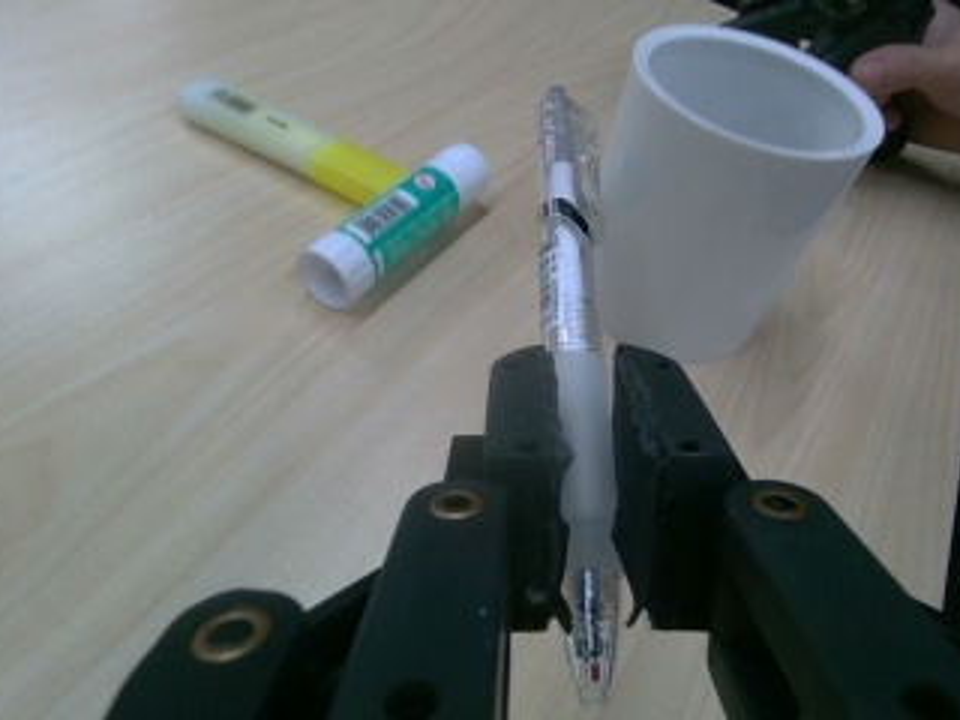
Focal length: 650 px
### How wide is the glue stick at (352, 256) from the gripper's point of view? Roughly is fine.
2cm

